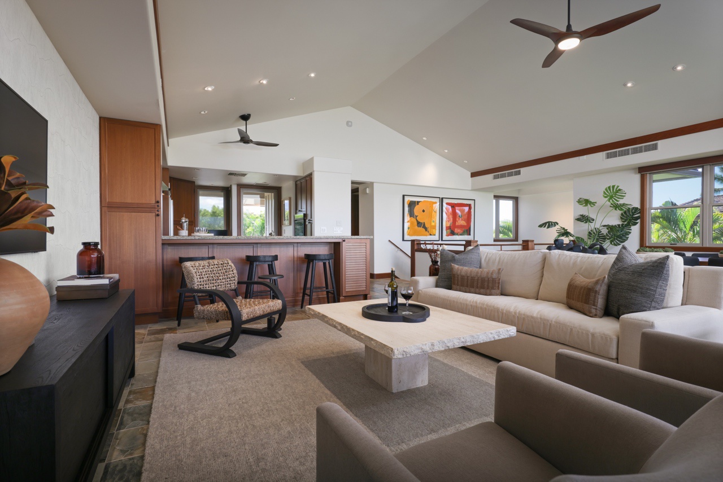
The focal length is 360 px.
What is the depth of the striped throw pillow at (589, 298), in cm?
256.4
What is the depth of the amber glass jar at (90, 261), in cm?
242.6
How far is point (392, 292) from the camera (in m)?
2.49
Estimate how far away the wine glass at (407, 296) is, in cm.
243.4
